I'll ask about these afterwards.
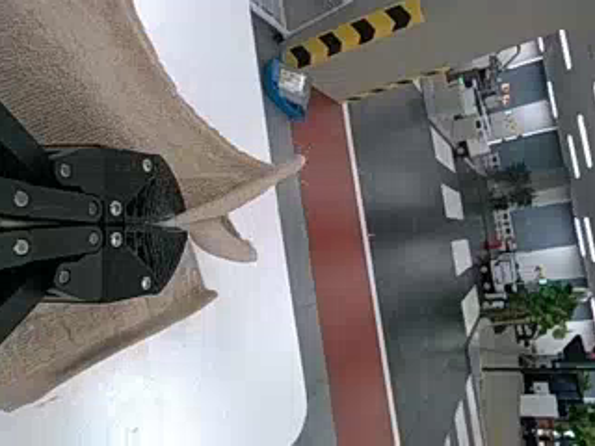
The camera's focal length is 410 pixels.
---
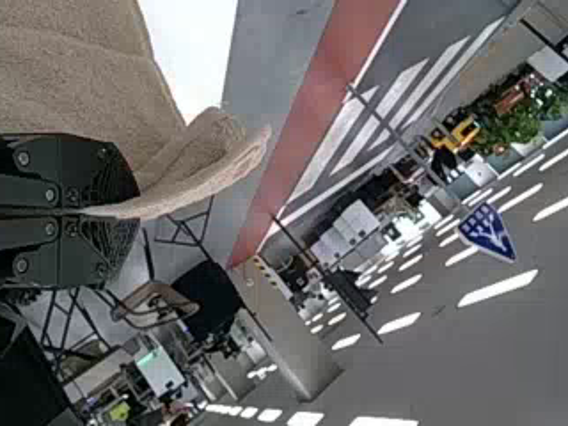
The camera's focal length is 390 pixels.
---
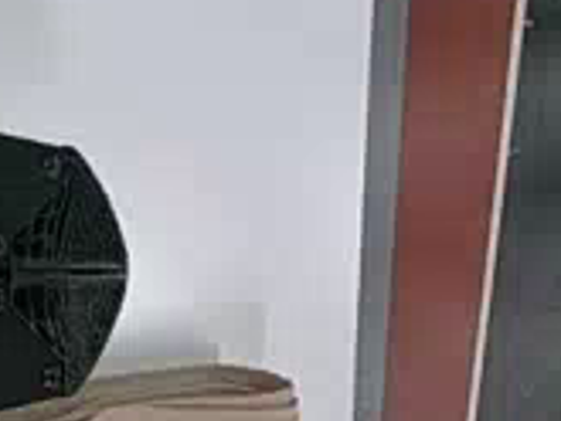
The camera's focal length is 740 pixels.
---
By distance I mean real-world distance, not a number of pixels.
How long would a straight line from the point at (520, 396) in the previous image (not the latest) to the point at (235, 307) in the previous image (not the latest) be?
around 3.13m
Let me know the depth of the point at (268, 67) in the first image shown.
around 2.07m
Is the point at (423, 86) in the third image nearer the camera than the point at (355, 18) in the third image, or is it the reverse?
the point at (355, 18) in the third image
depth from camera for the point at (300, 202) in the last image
around 0.44m
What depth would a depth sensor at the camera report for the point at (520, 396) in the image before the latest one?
around 2.81m
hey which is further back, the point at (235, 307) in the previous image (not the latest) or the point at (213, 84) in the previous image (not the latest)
the point at (235, 307) in the previous image (not the latest)
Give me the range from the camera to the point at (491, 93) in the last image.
around 2.80m
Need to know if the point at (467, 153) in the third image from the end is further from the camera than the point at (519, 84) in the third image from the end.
no
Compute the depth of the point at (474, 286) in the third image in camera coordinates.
around 3.06m
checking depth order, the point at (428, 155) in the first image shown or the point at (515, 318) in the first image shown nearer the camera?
the point at (428, 155) in the first image shown
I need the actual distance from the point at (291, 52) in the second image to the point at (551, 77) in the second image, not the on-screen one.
around 11.18m
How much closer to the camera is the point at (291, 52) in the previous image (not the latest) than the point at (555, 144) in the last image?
1.18m
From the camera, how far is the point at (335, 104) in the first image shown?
around 2.99m
